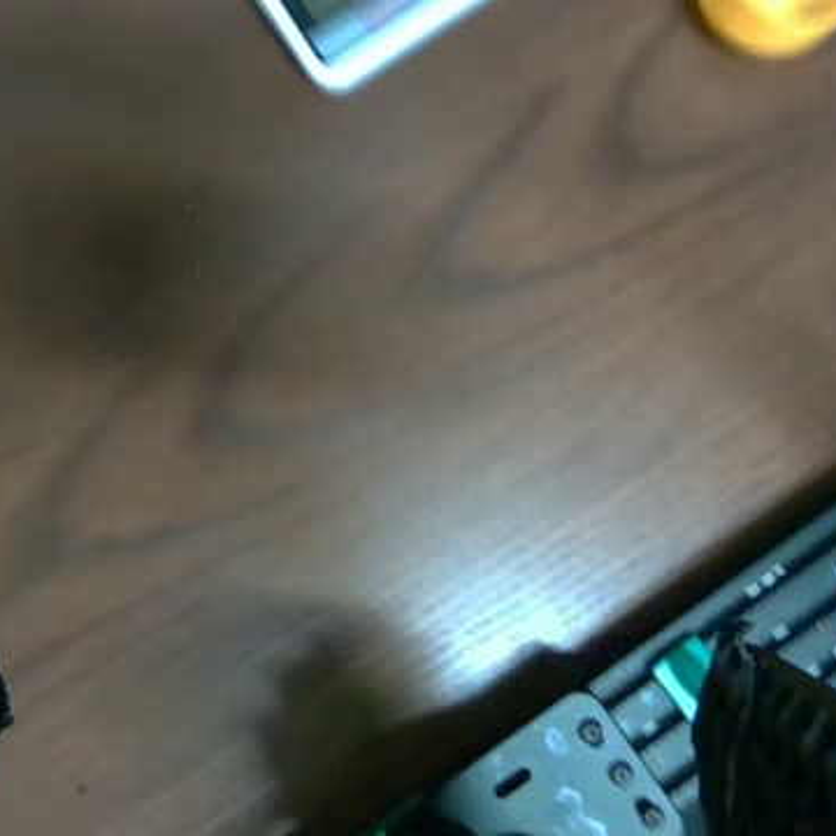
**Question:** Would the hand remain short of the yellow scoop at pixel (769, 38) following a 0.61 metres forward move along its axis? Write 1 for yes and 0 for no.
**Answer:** 0

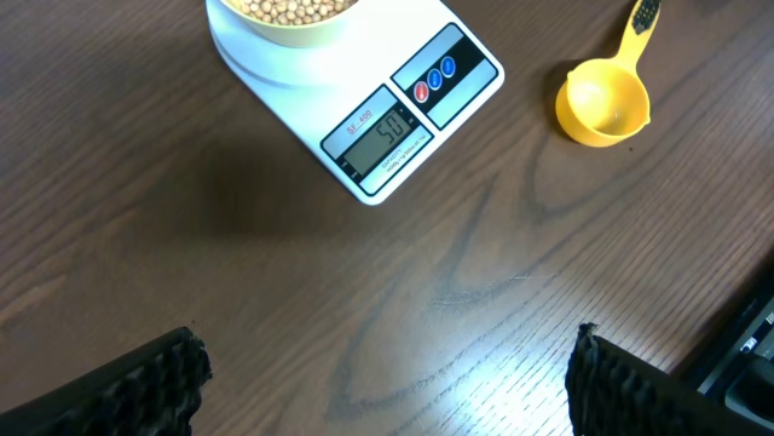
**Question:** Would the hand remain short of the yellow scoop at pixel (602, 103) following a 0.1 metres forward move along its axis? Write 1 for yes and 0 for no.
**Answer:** 1

